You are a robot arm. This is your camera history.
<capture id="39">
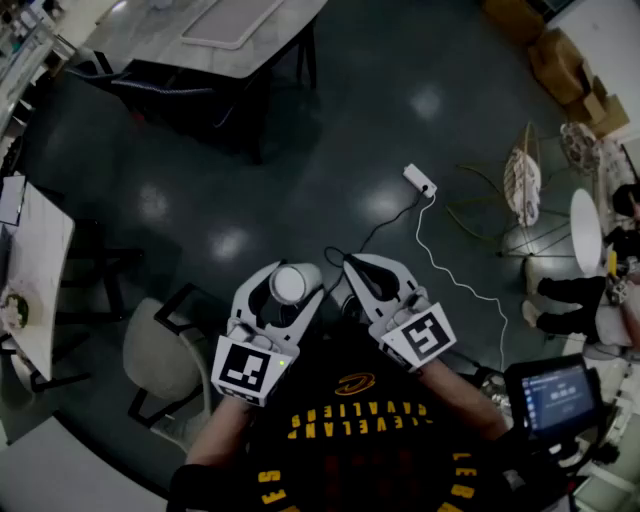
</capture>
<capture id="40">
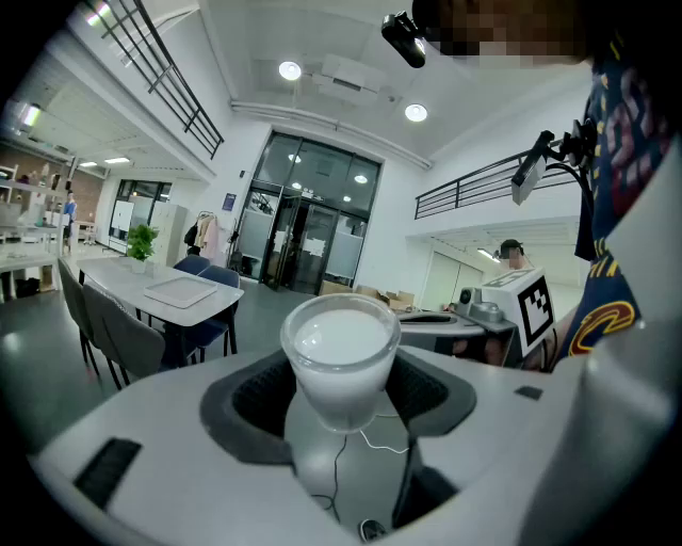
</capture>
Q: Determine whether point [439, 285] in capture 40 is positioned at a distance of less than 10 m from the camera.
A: Yep.
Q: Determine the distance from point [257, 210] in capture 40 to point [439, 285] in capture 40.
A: 6.29 m.
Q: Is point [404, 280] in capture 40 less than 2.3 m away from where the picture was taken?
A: Nope.
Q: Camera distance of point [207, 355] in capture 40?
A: 1.18 m.
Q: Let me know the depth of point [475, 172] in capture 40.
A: 2.56 m.
